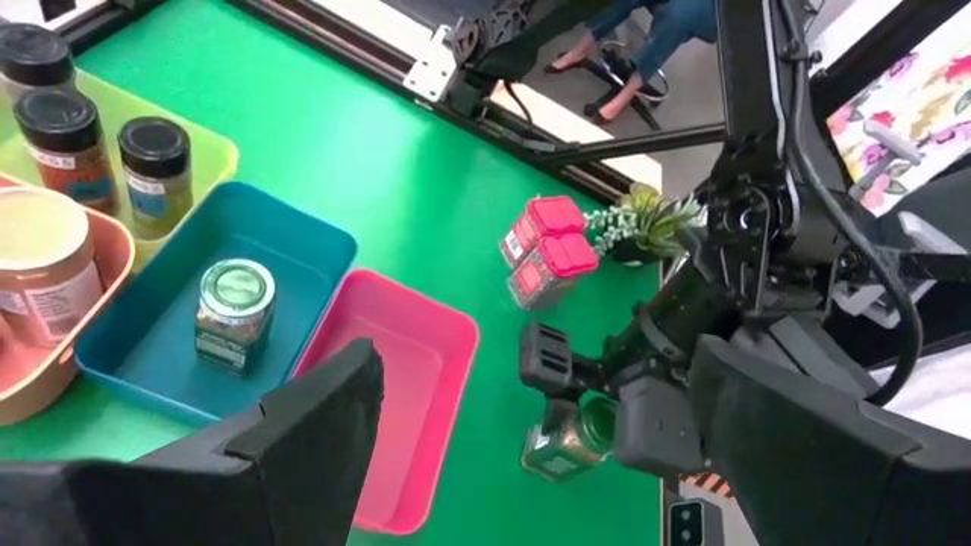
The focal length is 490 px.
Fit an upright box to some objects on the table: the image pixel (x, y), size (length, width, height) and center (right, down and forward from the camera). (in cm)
1. red-lidded spice jar: [554, 216], [6.9, 4.5, 8.1], [6.4, -4.3, 57.8] cm

